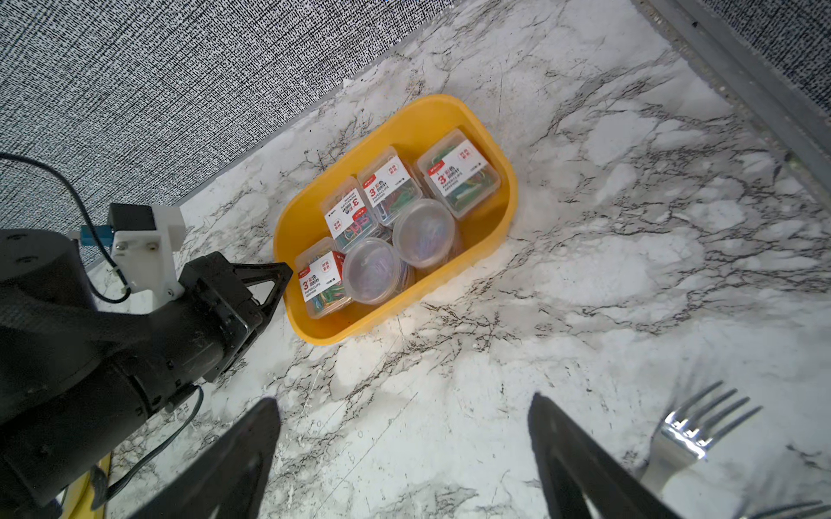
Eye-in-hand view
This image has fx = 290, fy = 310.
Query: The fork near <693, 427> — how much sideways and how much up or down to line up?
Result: right by 20.0 centimeters / down by 10.5 centimeters
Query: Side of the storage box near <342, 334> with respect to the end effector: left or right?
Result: left
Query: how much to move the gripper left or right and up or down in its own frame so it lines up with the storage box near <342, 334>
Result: left by 6.0 centimeters / down by 9.7 centimeters
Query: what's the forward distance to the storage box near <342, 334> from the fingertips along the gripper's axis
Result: 14.7 centimeters
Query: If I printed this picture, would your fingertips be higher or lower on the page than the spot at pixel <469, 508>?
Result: higher
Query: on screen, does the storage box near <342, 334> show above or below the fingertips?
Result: above
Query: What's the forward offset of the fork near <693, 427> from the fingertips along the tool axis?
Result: 6.9 centimeters
